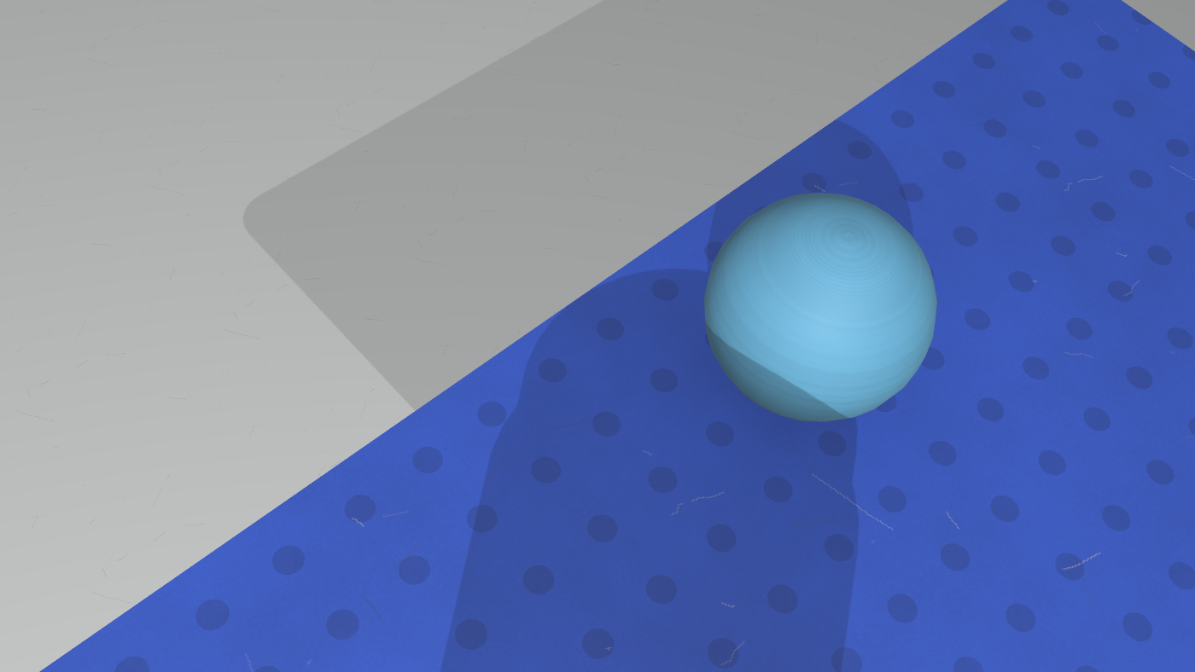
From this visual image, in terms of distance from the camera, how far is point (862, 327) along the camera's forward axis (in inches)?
12.03

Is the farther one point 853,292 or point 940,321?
point 940,321

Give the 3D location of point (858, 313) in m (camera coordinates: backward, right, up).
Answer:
(-0.305, 0.059, 0.005)

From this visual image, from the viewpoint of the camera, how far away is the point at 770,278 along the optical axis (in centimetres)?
31.0

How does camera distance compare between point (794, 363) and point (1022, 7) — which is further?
point (1022, 7)

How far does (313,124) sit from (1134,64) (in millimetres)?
960

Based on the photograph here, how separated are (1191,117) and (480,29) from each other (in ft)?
3.366

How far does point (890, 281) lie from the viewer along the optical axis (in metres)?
0.308

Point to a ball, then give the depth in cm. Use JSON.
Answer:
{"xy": [820, 307], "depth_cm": 30.5}

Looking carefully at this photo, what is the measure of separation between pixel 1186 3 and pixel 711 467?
55.15 inches

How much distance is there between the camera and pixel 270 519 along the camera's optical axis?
1.040 feet

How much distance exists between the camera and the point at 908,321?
311mm

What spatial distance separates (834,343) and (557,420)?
7.5 centimetres

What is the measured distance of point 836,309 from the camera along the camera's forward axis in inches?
12.00

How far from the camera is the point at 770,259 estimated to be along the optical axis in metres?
0.311

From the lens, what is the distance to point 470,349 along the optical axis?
3.805ft

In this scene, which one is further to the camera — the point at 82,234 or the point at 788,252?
the point at 82,234

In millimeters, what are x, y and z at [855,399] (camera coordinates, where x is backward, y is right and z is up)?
(-317, 61, -15)
